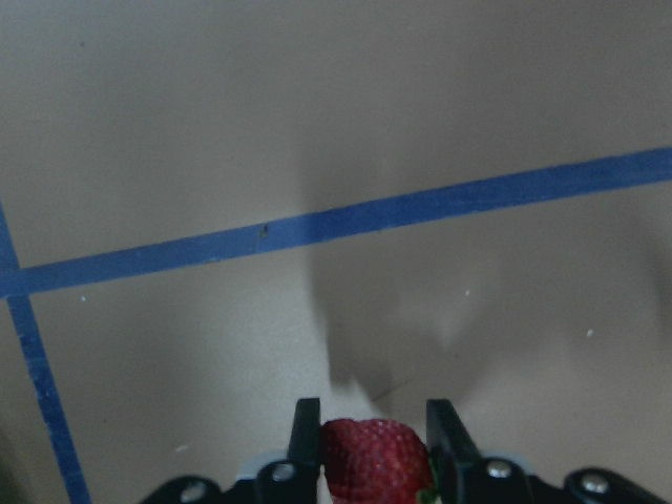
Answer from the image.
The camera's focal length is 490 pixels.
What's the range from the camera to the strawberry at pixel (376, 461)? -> That's 134 millimetres.
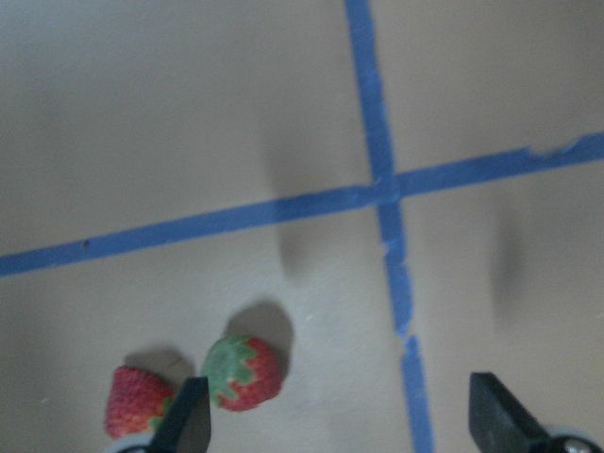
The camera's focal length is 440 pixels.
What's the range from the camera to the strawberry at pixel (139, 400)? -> That's 192 millimetres.
